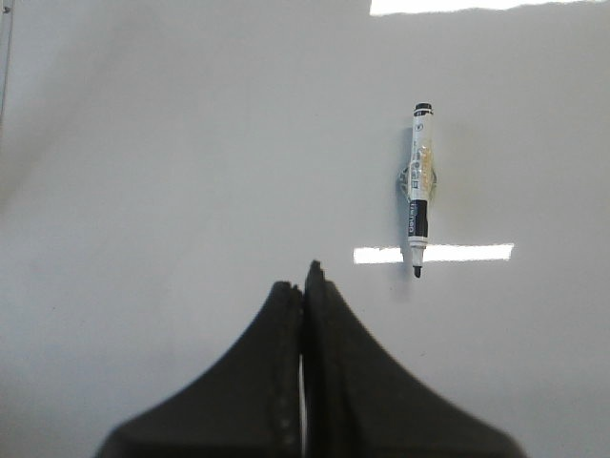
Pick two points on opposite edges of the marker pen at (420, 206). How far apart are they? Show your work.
Physical size ≈ 13.5 cm
Endpoints: (420, 103), (420, 276)
Apparent size = 276 - 103 = 173 px
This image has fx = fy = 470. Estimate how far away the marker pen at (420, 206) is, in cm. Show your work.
Depth = focal length · physical size / apparent size = 470 · 13.5 / 173 = 36.7 cm
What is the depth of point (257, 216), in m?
0.379
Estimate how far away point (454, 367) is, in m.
0.354
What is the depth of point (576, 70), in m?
0.395
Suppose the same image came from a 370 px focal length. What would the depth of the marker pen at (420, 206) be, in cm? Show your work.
Depth = focal length · physical size / apparent size = 370 · 13.5 / 173 = 28.9 cm
